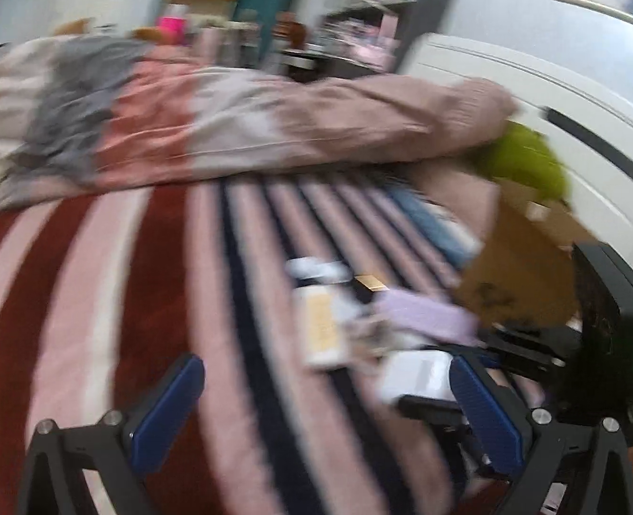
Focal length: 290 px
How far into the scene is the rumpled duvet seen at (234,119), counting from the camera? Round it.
roughly 44 cm
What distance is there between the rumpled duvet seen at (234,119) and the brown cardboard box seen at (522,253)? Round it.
roughly 47 cm
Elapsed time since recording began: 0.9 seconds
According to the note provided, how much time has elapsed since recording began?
According to the note, 0.9 seconds have elapsed since recording began.
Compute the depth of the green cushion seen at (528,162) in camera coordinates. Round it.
roughly 62 cm
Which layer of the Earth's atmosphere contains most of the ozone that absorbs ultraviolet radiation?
The stratosphere
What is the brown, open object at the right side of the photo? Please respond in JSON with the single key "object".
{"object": "cardboard box"}
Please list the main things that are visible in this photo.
The photo shows a bed with striped bedding, a rumpled duvet, a white headboard, a green cushion, a cardboard box, a group of small items and parts of a gripper with blue pads.
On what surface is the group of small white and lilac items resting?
The small items are resting on the striped bedding.
